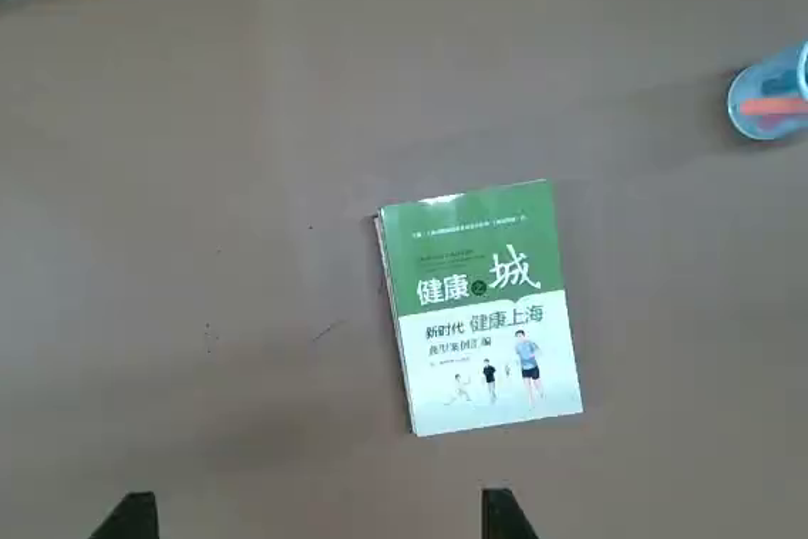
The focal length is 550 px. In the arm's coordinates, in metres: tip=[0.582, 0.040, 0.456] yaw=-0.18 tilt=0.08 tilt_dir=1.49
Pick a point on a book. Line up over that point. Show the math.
Book: at (471, 260)
Where the gripper would land: (351, 333)
Gap right in the picture ≈ 0.122 m
Gap up in the picture ≈ 0.077 m
Picture right, in the arm's axes = (cos(yaw), sin(yaw)) = (cos(-0.18), sin(-0.18)) = (0.984, -0.179)
Picture up, in the arm's axes = (-sin(yaw), cos(yaw)) = (0.179, 0.984)
Move = gap right · picture right + gap up · picture up = 0.122 · (0.984, -0.179) + 0.077 · (0.179, 0.984) = (0.134, 0.054) m
Target = tip + move = (0.582, 0.040) + (0.134, 0.054) = (0.716, 0.094) m
Distance to move = √(0.134² + 0.054²) = 0.144 m
Lined up already (within 0.02 m)? 0.144 ≥ 0.02, so no
